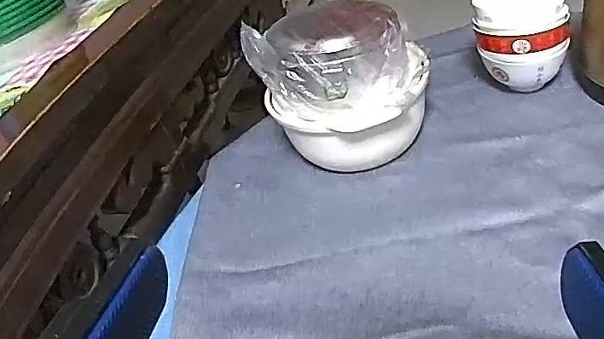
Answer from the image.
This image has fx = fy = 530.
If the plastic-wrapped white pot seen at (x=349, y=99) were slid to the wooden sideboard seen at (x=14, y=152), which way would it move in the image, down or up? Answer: down
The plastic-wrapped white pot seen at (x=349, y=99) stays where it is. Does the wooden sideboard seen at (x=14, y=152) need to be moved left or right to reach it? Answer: right
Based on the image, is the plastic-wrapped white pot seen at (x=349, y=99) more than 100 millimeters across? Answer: yes
